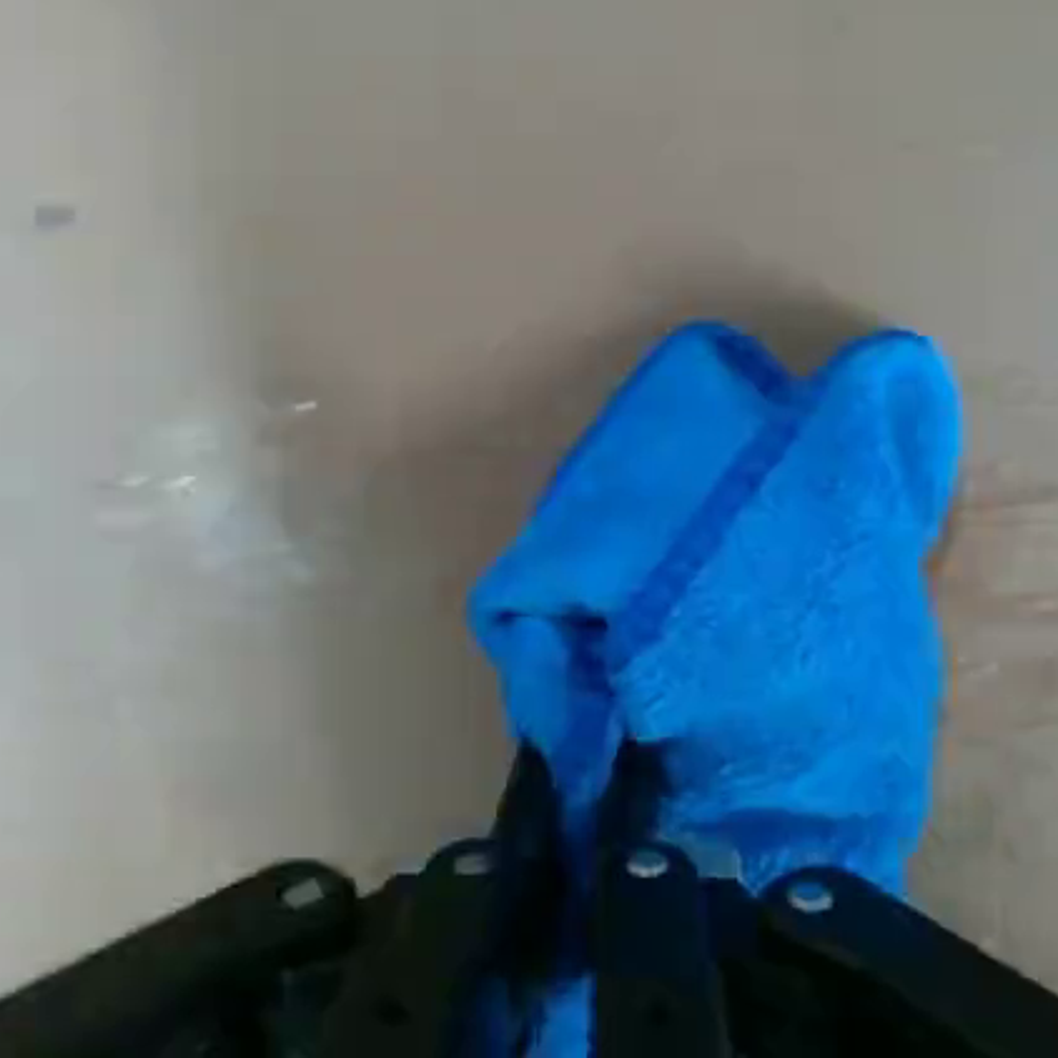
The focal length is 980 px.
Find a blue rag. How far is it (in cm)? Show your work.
Location: (705, 595)
Edge pixels: (479, 582), (931, 618)
Span in pixels = √((931 - 479)² + (618 - 582)²) = 453 px
True span ≈ 6.8 cm
Distance = focal length × true span / span in pixels = 980 × 6.8 / 453 = 14.7 cm
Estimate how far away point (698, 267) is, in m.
0.15
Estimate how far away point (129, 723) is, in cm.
17.5
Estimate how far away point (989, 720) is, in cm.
18.3
